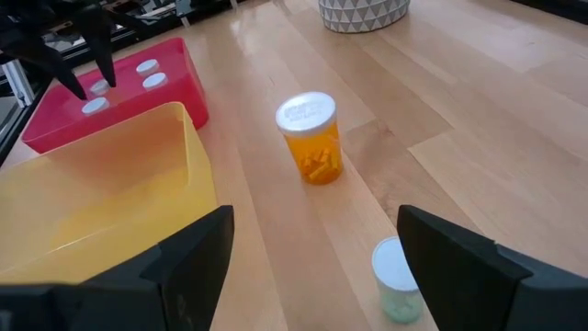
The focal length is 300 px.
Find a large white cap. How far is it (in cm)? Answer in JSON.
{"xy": [148, 68], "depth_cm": 34.8}
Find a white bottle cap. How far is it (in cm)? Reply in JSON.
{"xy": [98, 104], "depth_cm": 31.8}
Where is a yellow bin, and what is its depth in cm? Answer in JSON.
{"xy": [96, 199], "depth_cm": 30.8}
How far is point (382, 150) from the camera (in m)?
0.261
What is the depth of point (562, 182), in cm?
20.2
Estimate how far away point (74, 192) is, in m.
0.297
